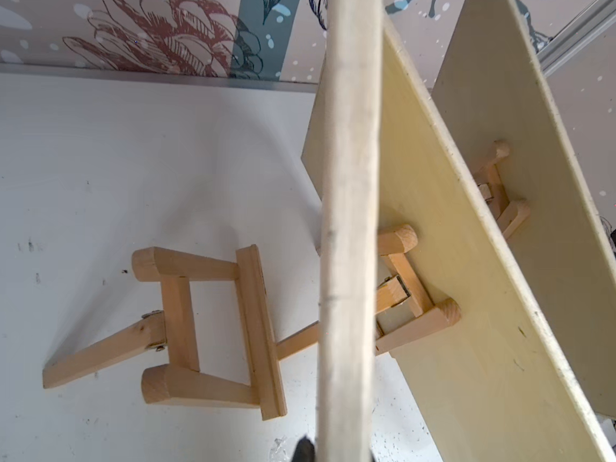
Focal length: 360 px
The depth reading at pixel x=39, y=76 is 19.5 in.
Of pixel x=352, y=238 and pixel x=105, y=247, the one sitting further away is pixel x=105, y=247.
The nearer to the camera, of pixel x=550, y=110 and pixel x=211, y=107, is pixel x=550, y=110.
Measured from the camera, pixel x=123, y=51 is 21.3 in away.
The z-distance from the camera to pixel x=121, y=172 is 19.2 in.
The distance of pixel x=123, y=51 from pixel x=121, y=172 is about 6.9 in.
